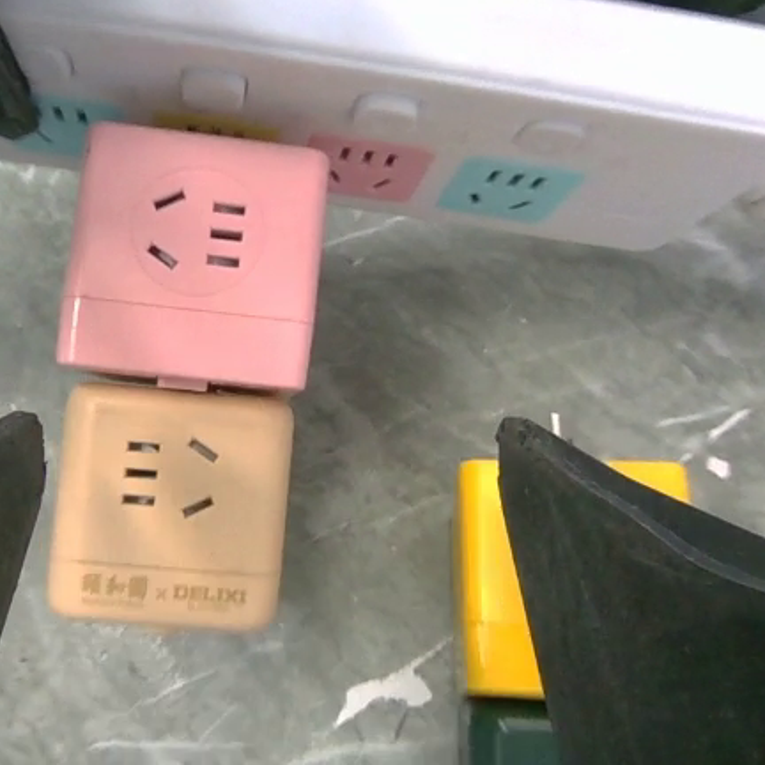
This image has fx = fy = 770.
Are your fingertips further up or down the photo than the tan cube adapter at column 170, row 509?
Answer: In the photo, the fingertips appear further up.
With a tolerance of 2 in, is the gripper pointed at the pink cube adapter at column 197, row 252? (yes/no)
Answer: Yes.
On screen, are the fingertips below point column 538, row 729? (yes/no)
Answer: No.
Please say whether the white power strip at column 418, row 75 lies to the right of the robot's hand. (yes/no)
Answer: Yes.
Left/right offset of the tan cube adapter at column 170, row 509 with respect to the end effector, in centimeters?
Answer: Approximately 2.4 cm left.
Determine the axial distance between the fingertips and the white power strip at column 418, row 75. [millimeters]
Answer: That'd be 76 mm.
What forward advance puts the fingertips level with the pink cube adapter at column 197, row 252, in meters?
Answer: Close to 0.049 m.
